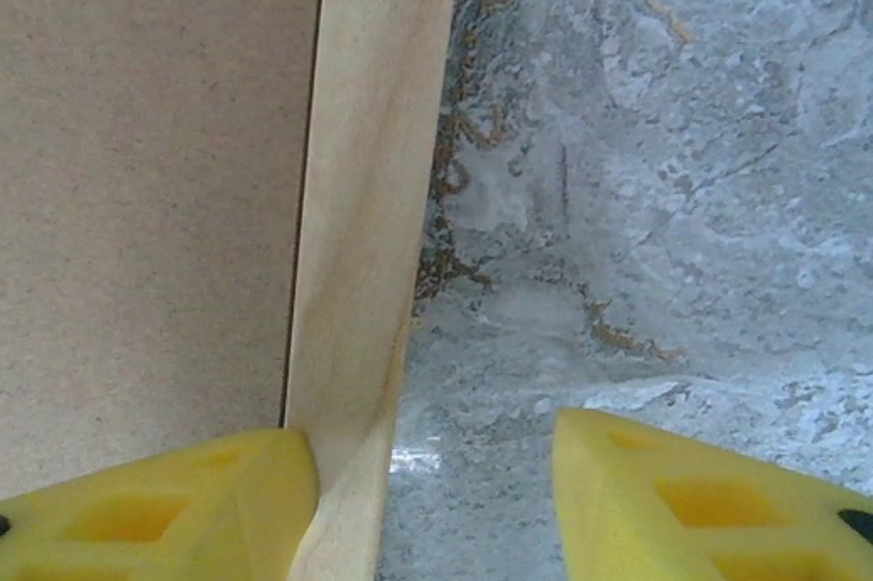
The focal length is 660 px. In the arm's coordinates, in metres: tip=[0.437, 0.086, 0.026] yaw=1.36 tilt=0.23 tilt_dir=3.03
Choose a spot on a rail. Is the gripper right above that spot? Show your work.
Rail: at (377, 93)
Going straight down, the gripper lands at: (420, 400)
Error right in the picture ~ -0.005 m
Error up in the picture ~ 0.049 m
Picture right, in the arm's axes = (cos(yaw), sin(yaw)) = (cos(1.36), sin(1.36)) = (0.209, 0.978)
Picture up, in the arm's axes = (-sin(yaw), cos(yaw)) = (-0.978, 0.209)
Move = error right * picture right + error up * picture up = -0.005 * (0.209, 0.978) + 0.049 * (-0.978, 0.209) = (-0.049, 0.005) m
New position = tip + move = (0.437, 0.086) + (-0.049, 0.005) = (0.388, 0.091) m
Distance to move = sqrt((-0.049)**2 + 0.005**2) = 0.049 m
Lined up (within 0.02 m)? 0.049 >= 0.02, so no
